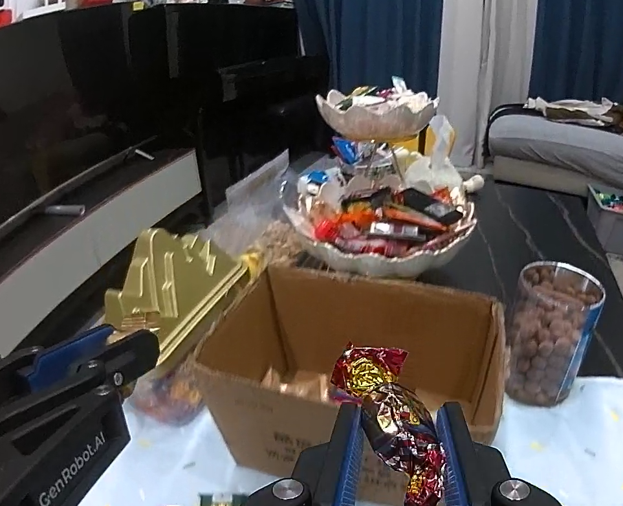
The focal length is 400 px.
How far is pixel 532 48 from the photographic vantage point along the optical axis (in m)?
2.00

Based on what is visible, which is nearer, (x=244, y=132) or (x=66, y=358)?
(x=66, y=358)

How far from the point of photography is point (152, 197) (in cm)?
153.2

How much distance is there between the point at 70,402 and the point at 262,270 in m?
0.30

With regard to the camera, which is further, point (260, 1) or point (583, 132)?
point (260, 1)

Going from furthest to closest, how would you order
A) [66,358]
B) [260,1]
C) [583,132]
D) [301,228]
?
[260,1]
[583,132]
[301,228]
[66,358]

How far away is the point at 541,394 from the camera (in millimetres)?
363

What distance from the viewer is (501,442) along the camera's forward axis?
0.34 meters

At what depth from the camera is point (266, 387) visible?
0.26 metres

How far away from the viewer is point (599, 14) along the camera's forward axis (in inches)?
65.84

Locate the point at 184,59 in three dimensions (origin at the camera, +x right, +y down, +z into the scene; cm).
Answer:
(-65.4, -93.5, 170.7)

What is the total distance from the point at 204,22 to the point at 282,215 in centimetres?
164.3

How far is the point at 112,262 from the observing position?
137.5 cm

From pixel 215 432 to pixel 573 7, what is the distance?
2.74 metres

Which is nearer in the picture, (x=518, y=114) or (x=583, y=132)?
(x=583, y=132)

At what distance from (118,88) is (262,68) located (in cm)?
71.4

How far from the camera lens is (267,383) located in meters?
0.40

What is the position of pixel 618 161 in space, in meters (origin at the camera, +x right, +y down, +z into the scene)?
(1.349, -0.477, 1.388)

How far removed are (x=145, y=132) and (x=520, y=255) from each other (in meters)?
1.79

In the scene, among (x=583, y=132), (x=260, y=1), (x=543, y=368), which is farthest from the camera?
(x=260, y=1)

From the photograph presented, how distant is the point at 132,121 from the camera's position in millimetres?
1742

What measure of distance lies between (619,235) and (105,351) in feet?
5.82

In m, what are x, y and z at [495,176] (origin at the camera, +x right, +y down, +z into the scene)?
(0.862, -0.388, 1.755)
